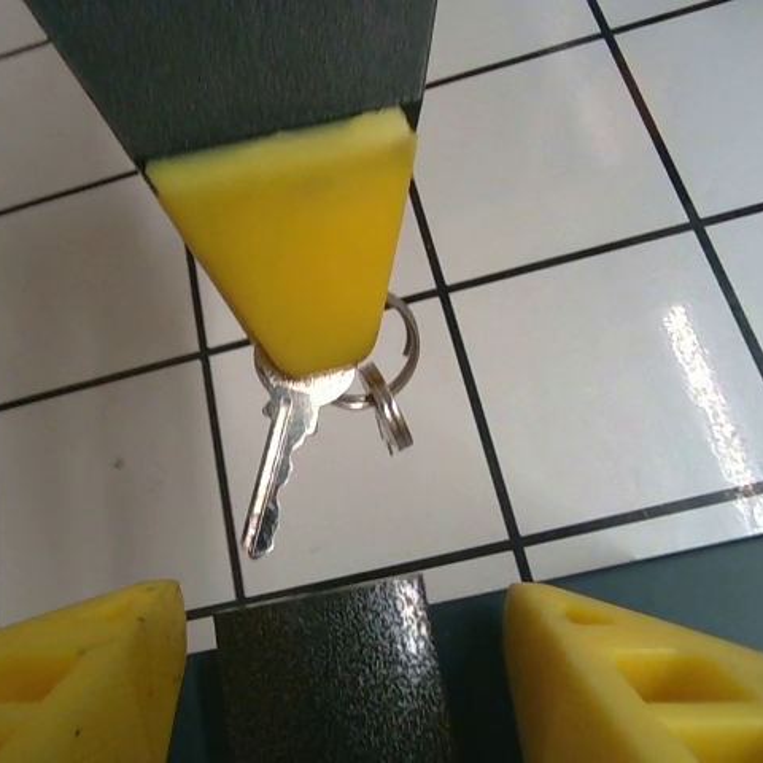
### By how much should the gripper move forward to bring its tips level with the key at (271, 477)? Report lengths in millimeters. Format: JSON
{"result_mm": 13}

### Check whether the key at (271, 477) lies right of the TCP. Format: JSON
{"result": false}

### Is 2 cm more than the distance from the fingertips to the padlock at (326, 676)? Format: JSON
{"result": true}

